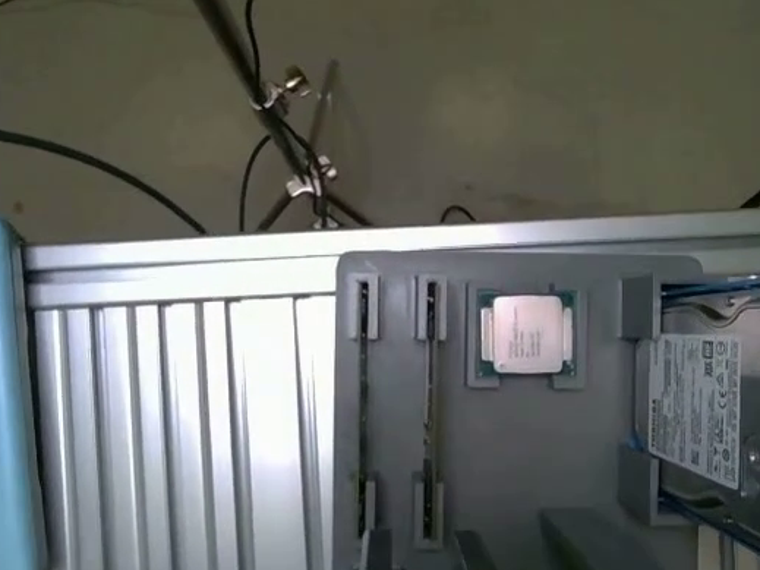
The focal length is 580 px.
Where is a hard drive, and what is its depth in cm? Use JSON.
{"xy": [728, 413], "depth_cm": 23.2}
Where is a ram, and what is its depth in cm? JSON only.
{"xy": [429, 413], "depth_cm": 32.0}
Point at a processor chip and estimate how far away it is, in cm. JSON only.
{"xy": [522, 334], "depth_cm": 31.0}
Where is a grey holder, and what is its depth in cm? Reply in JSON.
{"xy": [568, 457], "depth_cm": 32.3}
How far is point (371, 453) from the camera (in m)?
0.323
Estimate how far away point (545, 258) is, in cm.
32.4
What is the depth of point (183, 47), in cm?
119.0
